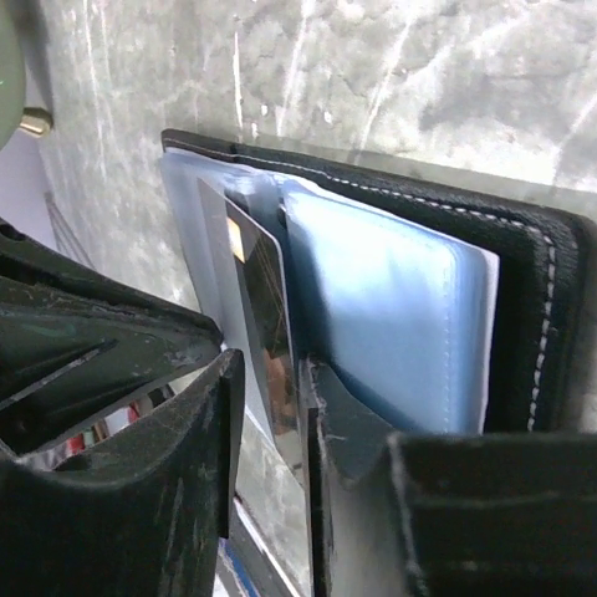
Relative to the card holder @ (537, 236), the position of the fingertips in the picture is lower.
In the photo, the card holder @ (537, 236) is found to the right of the gripper.
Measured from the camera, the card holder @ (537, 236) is 7.6 centimeters away.
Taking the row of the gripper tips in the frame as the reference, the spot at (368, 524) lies below it.
